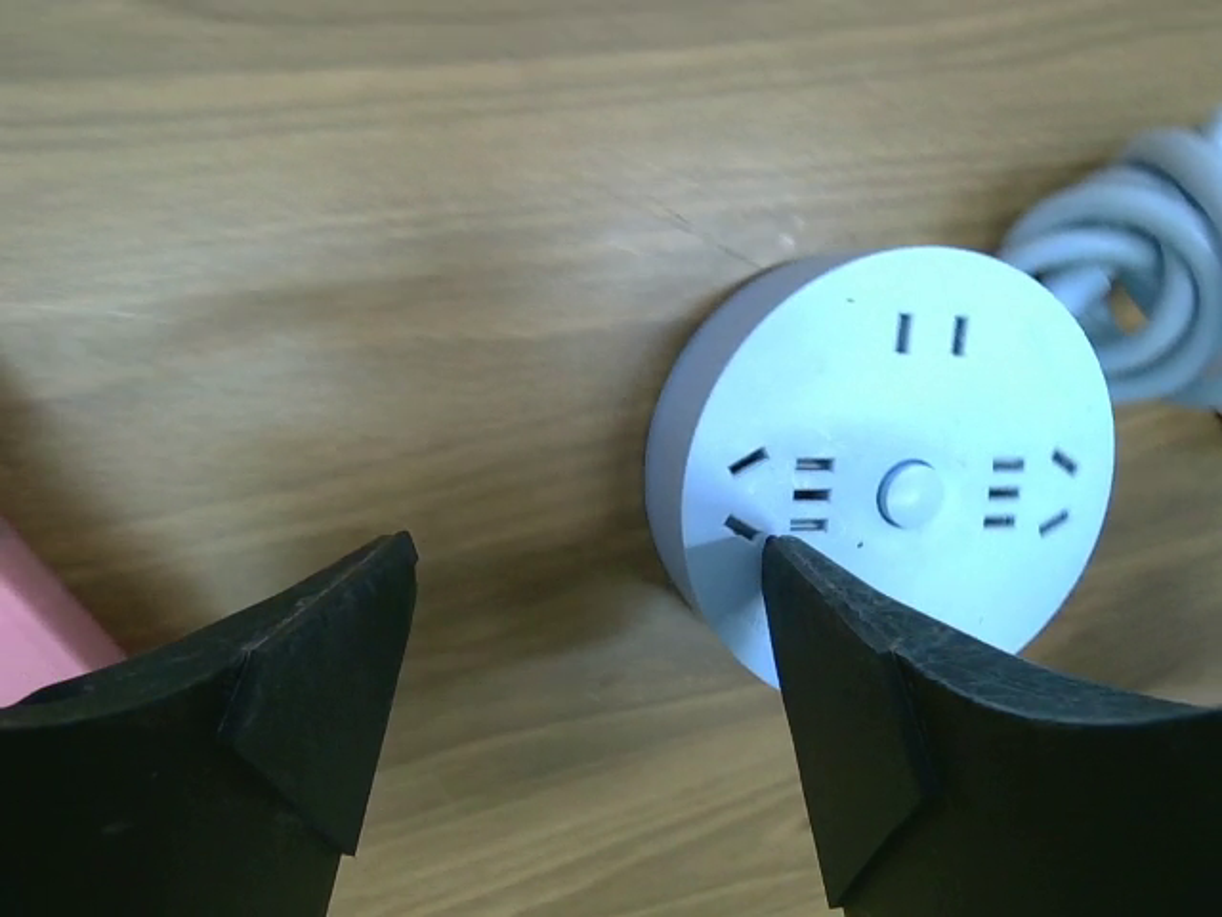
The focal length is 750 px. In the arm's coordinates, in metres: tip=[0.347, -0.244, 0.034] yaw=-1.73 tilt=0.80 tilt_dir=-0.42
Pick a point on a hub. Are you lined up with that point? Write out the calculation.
Hub: pixel (898, 459)
Where the gripper would land if lowered vertically: (566, 529)
Error right in the picture ≈ 0.062 m
Error up in the picture ≈ 0.018 m
Picture right, in the arm's axes = (cos(yaw), sin(yaw)) = (cos(-1.73), sin(-1.73)) = (-0.159, -0.987)
Picture up, in the arm's axes = (-sin(yaw), cos(yaw)) = (0.987, -0.159)
Move = error right · picture right + error up · picture up = 0.062 · (-0.159, -0.987) + 0.018 · (0.987, -0.159) = (0.008, -0.064) m
Goal = tip + move = (0.347, -0.244) + (0.008, -0.064) = (0.355, -0.308) m
Distance to move = √(0.008² + (-0.064)²) = 0.064 m
Lined up (within 0.02 m)? 0.064 ≥ 0.02, so no
